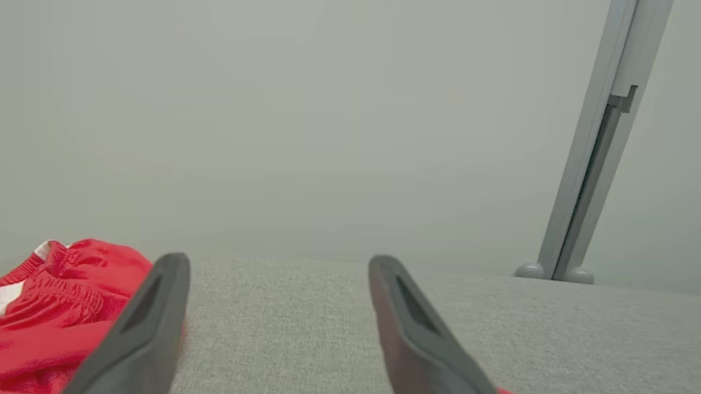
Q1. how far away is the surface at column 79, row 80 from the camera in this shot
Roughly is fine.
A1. about 26in

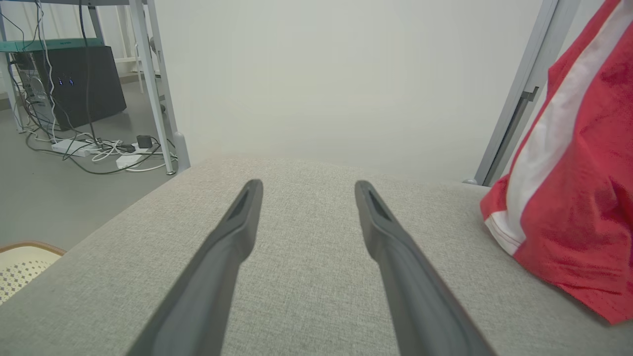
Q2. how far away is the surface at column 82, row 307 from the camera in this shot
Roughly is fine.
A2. about 8in

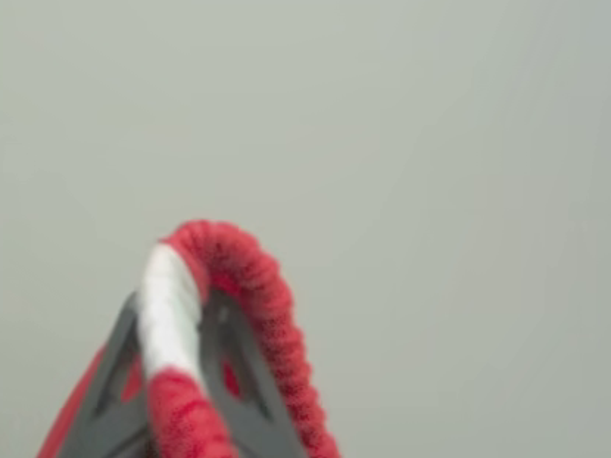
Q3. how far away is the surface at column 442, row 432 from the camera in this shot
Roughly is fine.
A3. about 20in

